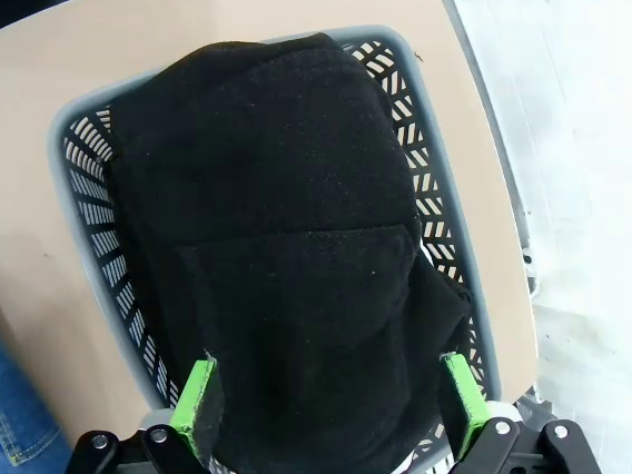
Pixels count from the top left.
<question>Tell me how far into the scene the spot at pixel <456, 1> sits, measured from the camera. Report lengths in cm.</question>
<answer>~144.9cm.</answer>
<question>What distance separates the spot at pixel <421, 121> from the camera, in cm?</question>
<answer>~25.0cm.</answer>
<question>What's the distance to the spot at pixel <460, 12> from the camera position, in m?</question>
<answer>~1.459m.</answer>
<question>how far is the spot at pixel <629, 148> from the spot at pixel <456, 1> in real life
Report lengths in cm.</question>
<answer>~94.1cm.</answer>
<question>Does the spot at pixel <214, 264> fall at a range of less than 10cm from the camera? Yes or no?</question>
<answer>No.</answer>
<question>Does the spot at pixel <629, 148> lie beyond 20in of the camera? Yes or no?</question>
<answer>Yes.</answer>
